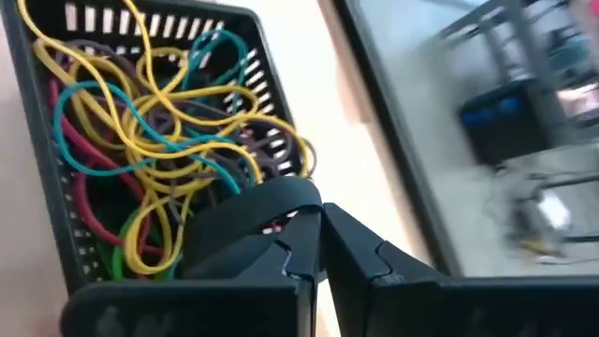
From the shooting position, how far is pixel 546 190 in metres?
2.584

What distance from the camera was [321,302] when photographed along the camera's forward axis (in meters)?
0.216

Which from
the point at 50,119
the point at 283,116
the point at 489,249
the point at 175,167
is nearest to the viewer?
the point at 50,119

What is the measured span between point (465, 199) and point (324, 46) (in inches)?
82.14

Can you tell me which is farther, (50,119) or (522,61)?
(522,61)

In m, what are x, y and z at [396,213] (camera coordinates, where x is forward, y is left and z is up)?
(0.288, -0.092, -0.045)

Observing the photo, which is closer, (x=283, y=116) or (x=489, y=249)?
(x=283, y=116)

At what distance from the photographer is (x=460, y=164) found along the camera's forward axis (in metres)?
2.119

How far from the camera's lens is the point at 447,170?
1995 mm

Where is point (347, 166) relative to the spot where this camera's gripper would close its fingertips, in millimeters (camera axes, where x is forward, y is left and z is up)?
(157, -32, 19)

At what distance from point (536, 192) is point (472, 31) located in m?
1.508

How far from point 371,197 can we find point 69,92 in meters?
0.226

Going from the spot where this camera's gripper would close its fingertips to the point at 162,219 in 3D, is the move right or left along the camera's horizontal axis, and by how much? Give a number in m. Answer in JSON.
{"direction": "left", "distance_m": 0.069}

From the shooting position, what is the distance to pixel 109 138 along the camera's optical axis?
138 millimetres

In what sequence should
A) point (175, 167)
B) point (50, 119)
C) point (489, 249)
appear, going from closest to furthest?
point (50, 119)
point (175, 167)
point (489, 249)

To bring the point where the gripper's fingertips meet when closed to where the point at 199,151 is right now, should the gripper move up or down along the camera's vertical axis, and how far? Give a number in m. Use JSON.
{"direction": "up", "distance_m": 0.025}

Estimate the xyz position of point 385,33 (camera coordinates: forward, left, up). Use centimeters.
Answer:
(202.0, -57.6, 88.2)

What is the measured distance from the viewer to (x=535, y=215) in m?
2.489

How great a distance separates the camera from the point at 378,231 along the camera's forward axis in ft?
0.876

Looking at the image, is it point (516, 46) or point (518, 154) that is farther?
point (516, 46)

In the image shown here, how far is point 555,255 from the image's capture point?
245.1 centimetres

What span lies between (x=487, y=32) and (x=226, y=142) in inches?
121.49

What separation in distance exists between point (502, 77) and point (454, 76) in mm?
437

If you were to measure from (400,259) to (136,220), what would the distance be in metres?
0.104

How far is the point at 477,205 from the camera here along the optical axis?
211.6 cm

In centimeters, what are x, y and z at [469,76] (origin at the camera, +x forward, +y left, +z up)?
(260.0, -146.5, 77.0)

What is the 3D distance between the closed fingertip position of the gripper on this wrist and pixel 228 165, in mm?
59
